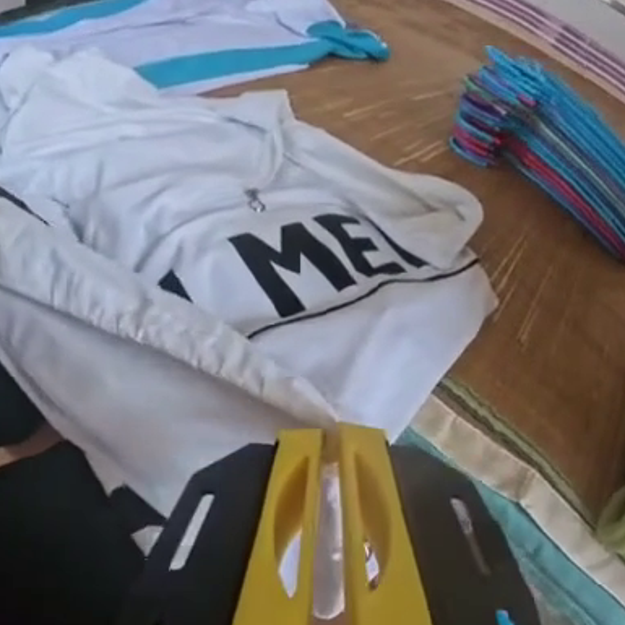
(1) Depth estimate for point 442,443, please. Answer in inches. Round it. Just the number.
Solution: 15
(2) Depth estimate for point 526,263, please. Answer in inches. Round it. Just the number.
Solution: 24
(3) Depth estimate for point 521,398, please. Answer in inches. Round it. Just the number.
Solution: 17
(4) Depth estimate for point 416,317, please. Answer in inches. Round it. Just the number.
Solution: 16
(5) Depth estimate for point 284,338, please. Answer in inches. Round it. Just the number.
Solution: 15
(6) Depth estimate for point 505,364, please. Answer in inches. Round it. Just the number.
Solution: 18
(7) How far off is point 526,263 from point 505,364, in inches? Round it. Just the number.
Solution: 8
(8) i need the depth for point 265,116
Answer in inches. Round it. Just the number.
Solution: 25
